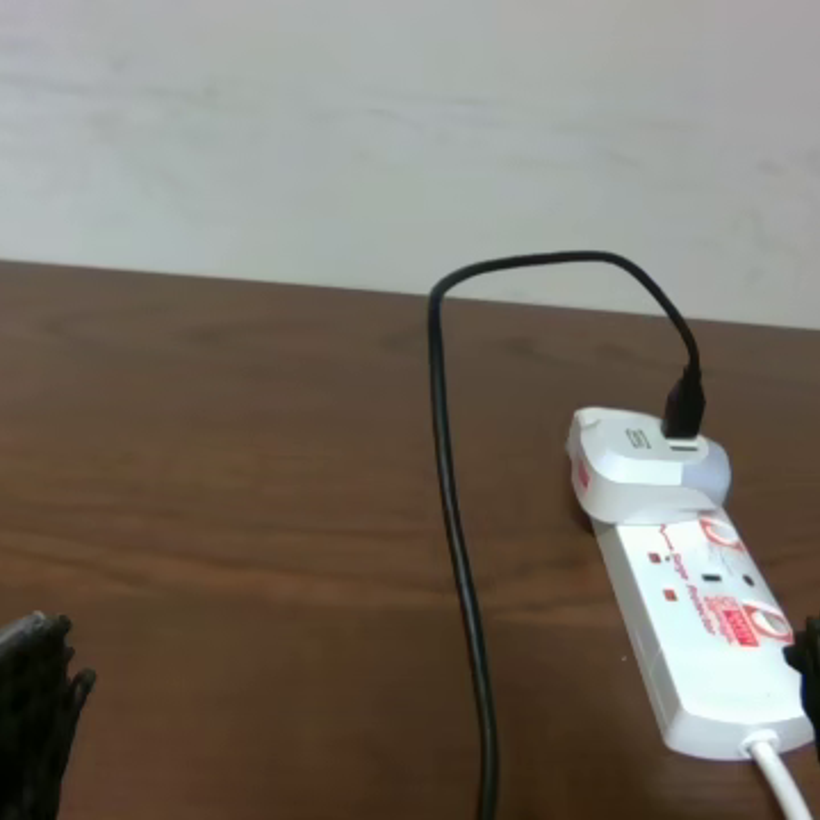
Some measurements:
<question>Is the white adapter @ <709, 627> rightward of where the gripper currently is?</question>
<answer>yes</answer>
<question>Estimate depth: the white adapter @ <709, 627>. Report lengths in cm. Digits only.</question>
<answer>29.8</answer>
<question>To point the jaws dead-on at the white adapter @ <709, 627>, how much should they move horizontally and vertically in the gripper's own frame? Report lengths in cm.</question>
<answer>right by 11.7, down by 13.4</answer>
